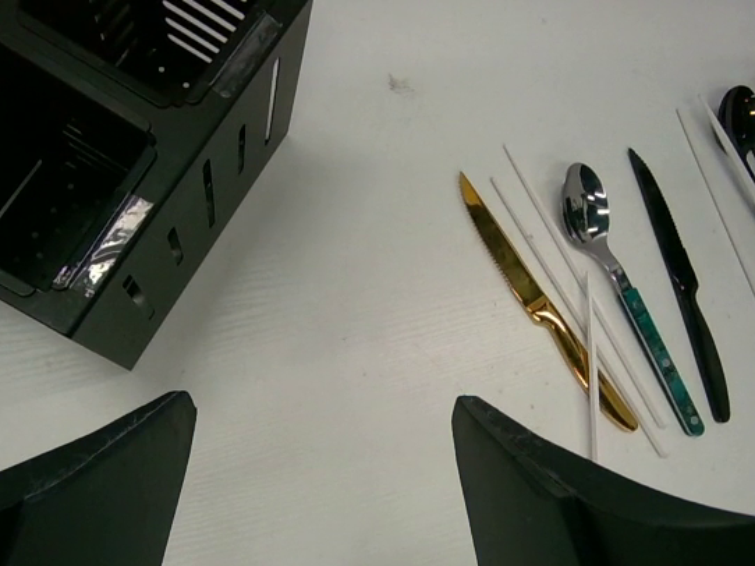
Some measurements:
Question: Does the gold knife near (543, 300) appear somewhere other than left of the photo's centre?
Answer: Yes.

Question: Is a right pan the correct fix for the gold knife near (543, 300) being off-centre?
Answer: Yes.

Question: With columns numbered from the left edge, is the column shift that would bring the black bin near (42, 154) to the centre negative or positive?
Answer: Positive.

